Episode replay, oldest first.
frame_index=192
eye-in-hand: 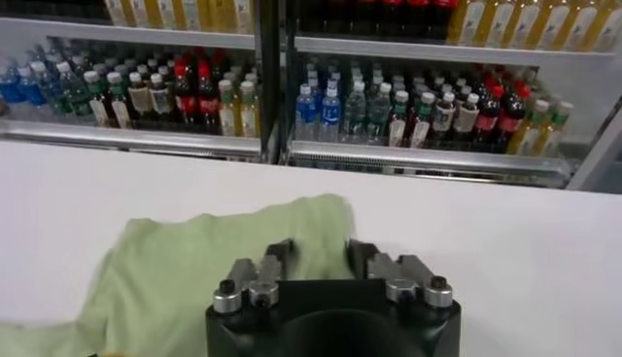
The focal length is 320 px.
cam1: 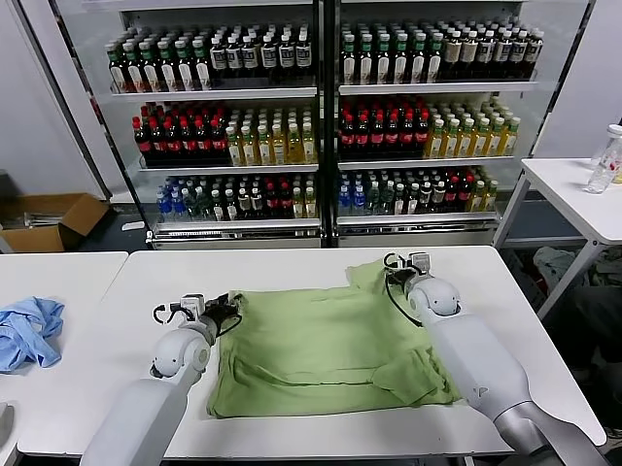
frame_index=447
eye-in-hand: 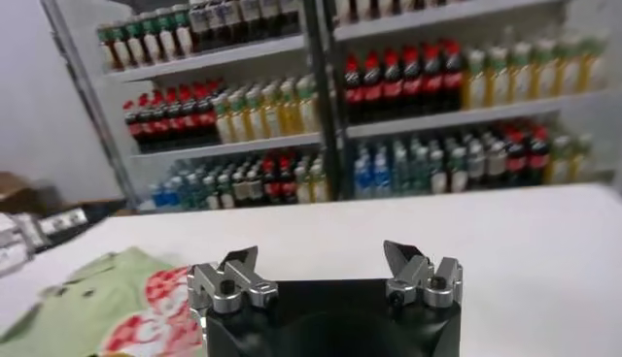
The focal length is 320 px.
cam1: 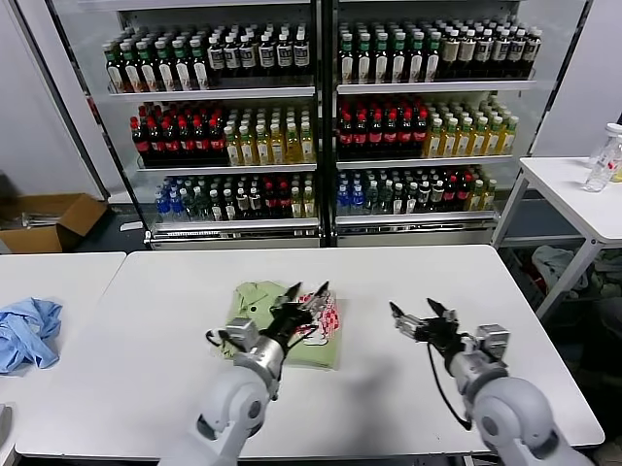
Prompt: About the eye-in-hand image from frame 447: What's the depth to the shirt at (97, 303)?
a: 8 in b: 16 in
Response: b

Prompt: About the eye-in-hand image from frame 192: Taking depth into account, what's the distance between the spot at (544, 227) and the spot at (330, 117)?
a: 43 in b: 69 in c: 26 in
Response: c

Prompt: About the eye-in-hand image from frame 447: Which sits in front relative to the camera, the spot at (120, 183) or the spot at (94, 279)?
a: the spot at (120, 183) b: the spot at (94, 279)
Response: b

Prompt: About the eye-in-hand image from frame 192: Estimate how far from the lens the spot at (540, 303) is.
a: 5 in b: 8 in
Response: b

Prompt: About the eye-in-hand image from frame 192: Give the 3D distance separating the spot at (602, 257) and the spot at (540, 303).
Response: 3 in

